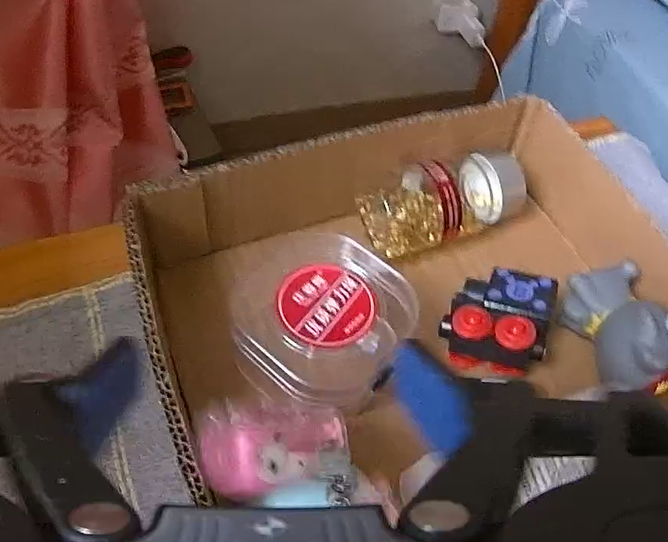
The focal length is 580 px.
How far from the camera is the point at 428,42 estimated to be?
1113 mm

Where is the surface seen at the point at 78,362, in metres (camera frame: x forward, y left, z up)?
(0.274, 0.129, -0.050)

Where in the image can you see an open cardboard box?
[563, 149]

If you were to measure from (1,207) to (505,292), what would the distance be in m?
0.530

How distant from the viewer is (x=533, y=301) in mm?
270

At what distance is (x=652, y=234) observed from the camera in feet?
0.892

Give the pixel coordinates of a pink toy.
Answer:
(253, 447)

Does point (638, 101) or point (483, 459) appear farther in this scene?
point (638, 101)

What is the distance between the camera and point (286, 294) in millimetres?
251

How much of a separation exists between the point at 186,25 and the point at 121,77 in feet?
0.858

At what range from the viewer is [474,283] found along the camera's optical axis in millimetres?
288

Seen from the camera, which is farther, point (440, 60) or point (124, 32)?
point (440, 60)

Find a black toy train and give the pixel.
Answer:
(500, 324)

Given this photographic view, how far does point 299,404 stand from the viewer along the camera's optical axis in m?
0.241

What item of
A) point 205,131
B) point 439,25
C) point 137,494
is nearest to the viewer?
point 137,494

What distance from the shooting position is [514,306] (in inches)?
10.58

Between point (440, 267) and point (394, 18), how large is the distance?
34.36 inches

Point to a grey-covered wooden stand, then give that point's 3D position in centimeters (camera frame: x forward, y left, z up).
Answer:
[6,311], at (28.5, 18.0, -2.6)

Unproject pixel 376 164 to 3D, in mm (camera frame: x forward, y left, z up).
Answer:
(316, -24, 58)

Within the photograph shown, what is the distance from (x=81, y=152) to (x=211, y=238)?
0.383 metres

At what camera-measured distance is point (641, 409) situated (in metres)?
0.088

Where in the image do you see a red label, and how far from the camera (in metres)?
[325, 311], 0.248 metres
